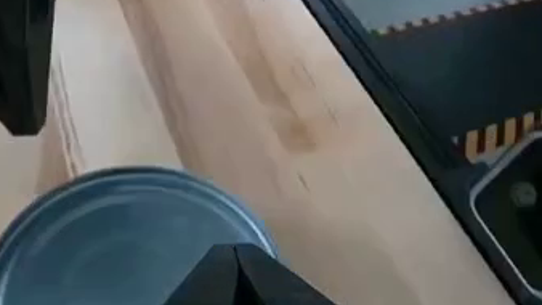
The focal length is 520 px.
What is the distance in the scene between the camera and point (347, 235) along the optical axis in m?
0.198

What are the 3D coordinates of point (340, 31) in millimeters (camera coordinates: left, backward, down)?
(-34, -273, -61)

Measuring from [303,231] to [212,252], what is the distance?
0.101m

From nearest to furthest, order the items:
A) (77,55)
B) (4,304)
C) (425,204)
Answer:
(4,304) → (425,204) → (77,55)

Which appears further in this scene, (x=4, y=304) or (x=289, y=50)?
(x=289, y=50)

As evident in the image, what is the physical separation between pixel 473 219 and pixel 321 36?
0.116 meters

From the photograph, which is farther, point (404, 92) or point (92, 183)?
point (404, 92)

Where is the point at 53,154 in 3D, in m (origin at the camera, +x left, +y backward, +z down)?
(0.087, -0.198, 0.001)

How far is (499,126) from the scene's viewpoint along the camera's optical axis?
147.5cm

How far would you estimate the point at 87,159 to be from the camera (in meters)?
0.199

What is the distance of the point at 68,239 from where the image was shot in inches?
5.44

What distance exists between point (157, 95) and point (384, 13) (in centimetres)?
164.4

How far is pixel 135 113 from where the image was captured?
0.218m

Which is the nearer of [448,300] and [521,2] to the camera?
[448,300]

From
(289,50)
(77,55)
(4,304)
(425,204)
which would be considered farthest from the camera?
(289,50)

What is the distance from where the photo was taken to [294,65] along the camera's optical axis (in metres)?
0.253

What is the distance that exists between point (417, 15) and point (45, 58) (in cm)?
175.4

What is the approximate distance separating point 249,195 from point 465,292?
0.084 m

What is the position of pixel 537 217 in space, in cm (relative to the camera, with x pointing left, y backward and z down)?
(-8.4, -17.8, 2.1)

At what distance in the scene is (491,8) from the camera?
1816 millimetres

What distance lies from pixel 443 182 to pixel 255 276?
5.95 inches

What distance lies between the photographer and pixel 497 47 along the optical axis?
1.691 m

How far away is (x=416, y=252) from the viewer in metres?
0.199
